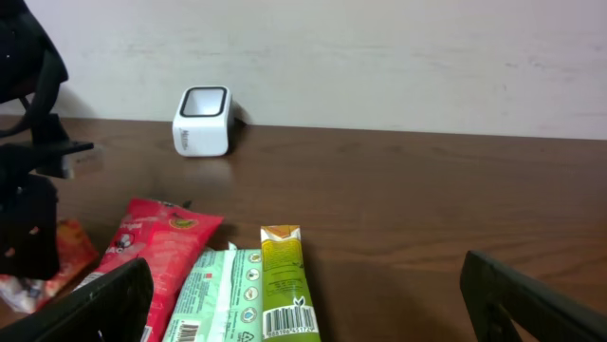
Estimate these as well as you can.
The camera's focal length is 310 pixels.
Move the end effector until it points at the barcode at <287, 319> — how far in each direction, sideways and vertical, in metres? Round it. Just the number. Positive means right and down.
[-0.01, 0.10]
Is 0.3 metres more than the distance from the fingertips to the green packet at <218, 307>? (yes/no)
yes
How far does the hand need to go straight ahead to be even with the barcode at <287, 319>, in metres? Round it. Just the number.
0.07
